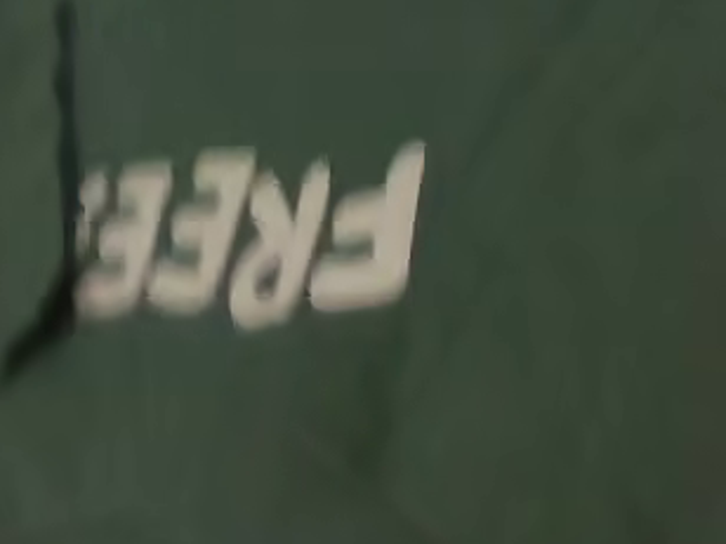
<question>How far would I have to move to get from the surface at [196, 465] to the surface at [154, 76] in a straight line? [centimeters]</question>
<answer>16.9</answer>
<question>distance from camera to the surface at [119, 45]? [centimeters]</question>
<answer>54.4</answer>
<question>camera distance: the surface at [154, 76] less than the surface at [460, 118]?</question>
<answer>No</answer>
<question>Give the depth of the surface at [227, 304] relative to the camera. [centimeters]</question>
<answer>43.0</answer>
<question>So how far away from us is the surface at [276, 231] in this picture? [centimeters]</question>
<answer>42.8</answer>
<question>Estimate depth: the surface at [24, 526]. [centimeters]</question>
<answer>45.2</answer>
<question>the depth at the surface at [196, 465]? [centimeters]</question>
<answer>40.8</answer>
